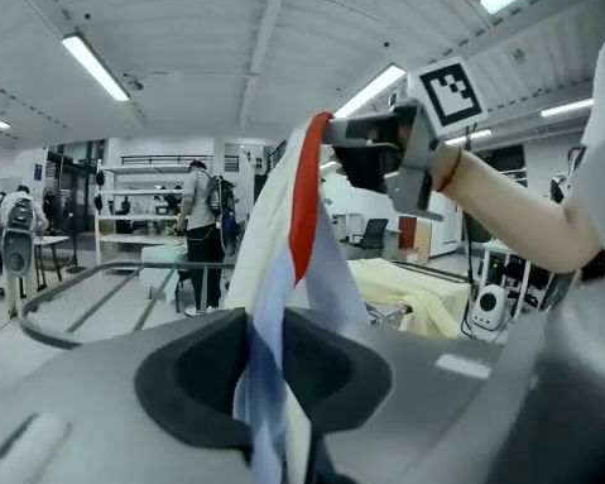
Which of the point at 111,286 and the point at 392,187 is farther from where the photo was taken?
the point at 111,286

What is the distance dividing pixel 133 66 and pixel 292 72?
2.029 meters

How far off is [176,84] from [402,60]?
2.959 m

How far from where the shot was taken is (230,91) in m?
2.125

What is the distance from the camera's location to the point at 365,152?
204 mm

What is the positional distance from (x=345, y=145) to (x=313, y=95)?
10.151ft

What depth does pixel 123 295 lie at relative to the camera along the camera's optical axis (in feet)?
5.870

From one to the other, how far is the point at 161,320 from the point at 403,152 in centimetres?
223.4

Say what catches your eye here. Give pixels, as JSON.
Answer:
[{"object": "cloth", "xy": [268, 362]}]

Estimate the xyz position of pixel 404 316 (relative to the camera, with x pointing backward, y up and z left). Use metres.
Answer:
(-0.396, -0.161, -0.221)

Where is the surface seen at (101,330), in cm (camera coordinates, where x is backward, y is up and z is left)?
(-110.5, -92.6, 176.4)

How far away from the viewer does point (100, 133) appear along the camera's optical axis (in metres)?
1.996

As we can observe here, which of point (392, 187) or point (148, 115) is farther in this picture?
point (148, 115)

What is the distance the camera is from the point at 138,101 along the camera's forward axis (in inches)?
69.66

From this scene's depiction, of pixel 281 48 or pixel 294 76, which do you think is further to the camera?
pixel 294 76

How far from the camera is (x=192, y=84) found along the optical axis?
1758mm

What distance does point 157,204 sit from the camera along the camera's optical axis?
8.193 feet

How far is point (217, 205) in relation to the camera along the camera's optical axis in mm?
1661
